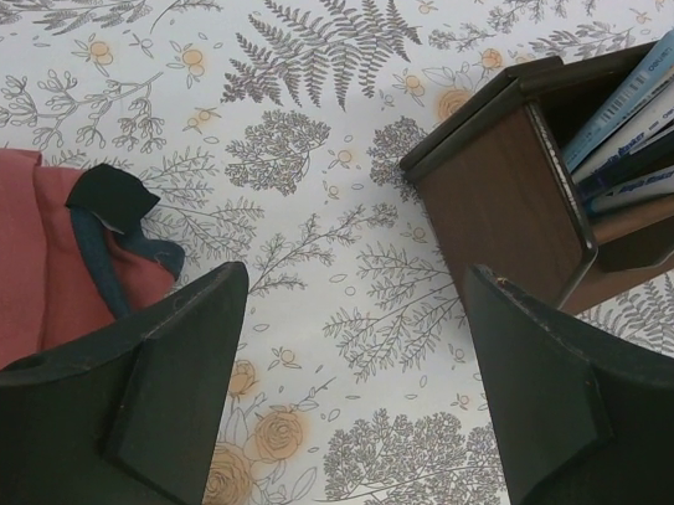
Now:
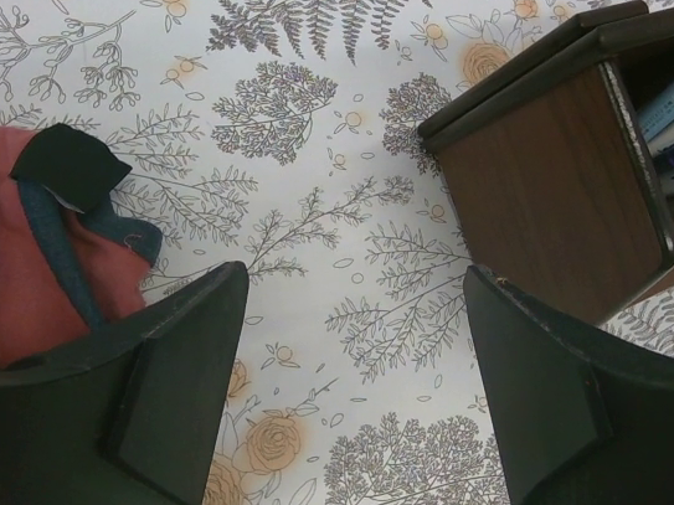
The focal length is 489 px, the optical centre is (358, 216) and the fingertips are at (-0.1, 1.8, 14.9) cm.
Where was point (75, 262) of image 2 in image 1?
[113, 276]
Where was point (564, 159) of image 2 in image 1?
[509, 181]
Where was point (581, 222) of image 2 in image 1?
[526, 233]
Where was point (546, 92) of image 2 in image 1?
[491, 128]
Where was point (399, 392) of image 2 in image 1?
[389, 390]
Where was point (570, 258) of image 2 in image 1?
[521, 264]
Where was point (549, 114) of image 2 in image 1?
[495, 146]
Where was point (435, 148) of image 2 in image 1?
[414, 179]
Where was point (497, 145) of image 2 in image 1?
[461, 174]
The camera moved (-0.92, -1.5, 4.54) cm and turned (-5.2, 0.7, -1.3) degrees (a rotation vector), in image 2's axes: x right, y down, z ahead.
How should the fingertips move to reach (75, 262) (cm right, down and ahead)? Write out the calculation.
In image 1: (113, 276)
Lens distortion: small
Corrected for the turn = (113, 276) rotated by (5.2, -0.7, 1.3) degrees = (106, 226)
Parallax in y = 226 - 262 = -36 px
Pixels from centre = 226 - 216 = 10 px
Depth = (focal length * move down - pixels from centre * move ahead) / parallax = (489 * (-1.5) - 10 * 4.54) / (-36) = (-733.5 - 45.4) / (-36) = -778.9 / (-36) = 21.6 cm
Right of the camera ≈ -12.7 cm
Down from the camera ≈ 2.0 cm
From the fingertips = (right, down, depth) - fingertips = (-12.7, 2.0, 21.6) - (-0.1, 1.8, 14.9) = (-12.6, 0.2, 6.7) cm
If I closed now, would that point be between the fingertips? no
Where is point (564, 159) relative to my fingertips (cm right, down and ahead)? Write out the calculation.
In image 1: (509, 181)
Lens distortion: small
Corrected for the turn = (509, 181) rotated by (5.2, -0.7, 1.3) degrees = (505, 140)
Parallax in x = 505 - 564 = -59 px
Pixels from centre = 505 - 358 = 147 px
Depth = (focal length * move right - pixels from centre * move ahead) / parallax = (489 * (-0.92) - 147 * 4.54) / (-59) = (-449.88 - 667.38) / (-59) = -1117.26 / (-59) = 18.9 cm
Right of the camera = (x - centre x) * depth / focal length = (564 - 358) * 18.9 / 489 = 8.0 cm
Down from the camera = (y - centre y) * depth / focal length = (159 - 216) * 18.9 / 489 = -2.2 cm
From the fingertips = (right, down, depth) - fingertips = (8.0, -2.2, 18.9) - (-0.1, 1.8, 14.9) = (8.1, -4.0, 4.0) cm
If I closed now, would that point be between the fingertips? no
